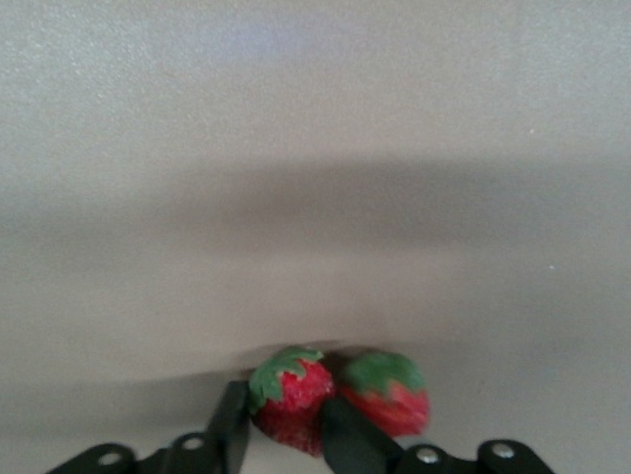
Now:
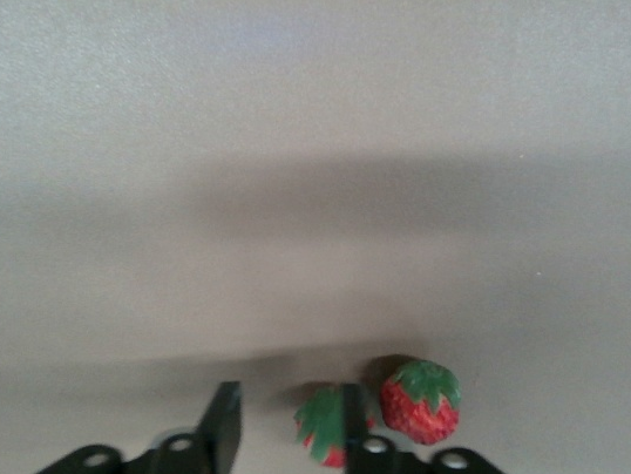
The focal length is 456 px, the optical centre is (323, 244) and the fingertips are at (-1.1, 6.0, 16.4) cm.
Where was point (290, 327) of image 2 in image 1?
[278, 335]
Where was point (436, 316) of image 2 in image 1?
[433, 327]
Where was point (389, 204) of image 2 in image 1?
[382, 208]
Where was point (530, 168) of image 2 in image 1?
[532, 175]
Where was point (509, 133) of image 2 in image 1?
[512, 139]
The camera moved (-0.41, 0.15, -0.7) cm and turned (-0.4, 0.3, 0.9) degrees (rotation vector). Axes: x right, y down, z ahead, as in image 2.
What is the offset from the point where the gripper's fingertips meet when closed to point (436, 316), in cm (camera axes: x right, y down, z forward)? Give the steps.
In image 1: (433, 327)
Lens distortion: small
With the camera's turn undone = (433, 327) rotated by (0.4, -0.3, -0.9) degrees = (432, 322)
Parallax in y = 322 - 316 = 6 px, too small to triangulate
Estimated depth: about 18.9 cm
Right of the camera = (x - centre x) * depth / focal length = (436 - 323) * 18.9 / 456 = 4.7 cm
Down from the camera = (y - centre y) * depth / focal length = (316 - 244) * 18.9 / 456 = 3.0 cm
Offset = (right, down, depth) - fingertips = (4.7, 3.0, 18.9) - (-1.1, 6.0, 16.4) = (5.8, -3.0, 2.5) cm
Would closing now pinch that exact spot? no
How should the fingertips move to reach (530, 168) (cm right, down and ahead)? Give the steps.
In image 1: (532, 175)
Lens distortion: small
With the camera's turn undone = (532, 175) rotated by (0.4, -0.3, -0.9) degrees = (528, 169)
Parallax in x = 528 - 530 = -2 px, too small to triangulate
Estimated depth: about 17.7 cm
Right of the camera = (x - centre x) * depth / focal length = (530 - 323) * 17.7 / 456 = 8.0 cm
Down from the camera = (y - centre y) * depth / focal length = (168 - 244) * 17.7 / 456 = -3.0 cm
Offset = (right, down, depth) - fingertips = (8.0, -3.0, 17.7) - (-1.1, 6.0, 16.4) = (9.1, -9.0, 1.3) cm
Would closing now pinch that exact spot? no
